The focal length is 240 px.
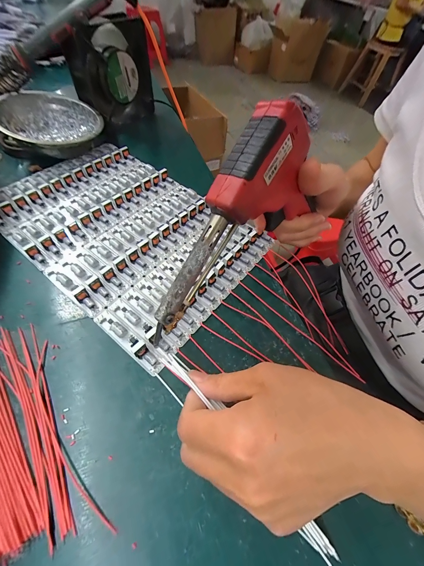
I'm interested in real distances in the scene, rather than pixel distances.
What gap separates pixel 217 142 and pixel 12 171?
2.945ft

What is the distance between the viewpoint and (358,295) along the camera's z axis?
0.249m

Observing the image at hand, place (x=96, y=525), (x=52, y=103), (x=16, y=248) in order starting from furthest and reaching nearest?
(x=52, y=103), (x=16, y=248), (x=96, y=525)

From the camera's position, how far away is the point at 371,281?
22.8 cm

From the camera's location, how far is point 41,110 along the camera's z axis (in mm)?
353

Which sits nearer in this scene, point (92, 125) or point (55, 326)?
point (55, 326)

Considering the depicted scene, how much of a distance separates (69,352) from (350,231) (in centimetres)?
29.2

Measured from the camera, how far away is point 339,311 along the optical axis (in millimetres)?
315

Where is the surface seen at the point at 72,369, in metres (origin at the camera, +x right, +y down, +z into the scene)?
(-0.108, 0.067, 0.184)

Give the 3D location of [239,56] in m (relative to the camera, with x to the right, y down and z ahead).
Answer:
(0.244, -2.019, 2.123)

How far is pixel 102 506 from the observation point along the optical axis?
0.142m

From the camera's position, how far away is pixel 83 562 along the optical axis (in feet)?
0.425

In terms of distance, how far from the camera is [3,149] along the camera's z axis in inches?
13.44

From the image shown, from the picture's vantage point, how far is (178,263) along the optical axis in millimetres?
246

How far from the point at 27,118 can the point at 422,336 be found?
0.535 meters

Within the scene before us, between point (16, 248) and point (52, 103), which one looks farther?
point (52, 103)

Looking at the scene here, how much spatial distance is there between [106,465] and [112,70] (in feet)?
1.511

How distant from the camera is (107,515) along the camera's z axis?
0.140 metres

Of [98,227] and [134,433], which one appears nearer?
[134,433]

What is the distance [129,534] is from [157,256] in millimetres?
204

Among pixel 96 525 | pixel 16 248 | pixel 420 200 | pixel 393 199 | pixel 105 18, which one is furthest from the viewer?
pixel 105 18

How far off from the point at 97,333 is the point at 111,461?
92mm

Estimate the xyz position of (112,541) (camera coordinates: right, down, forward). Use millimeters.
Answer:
(-56, 147, 135)
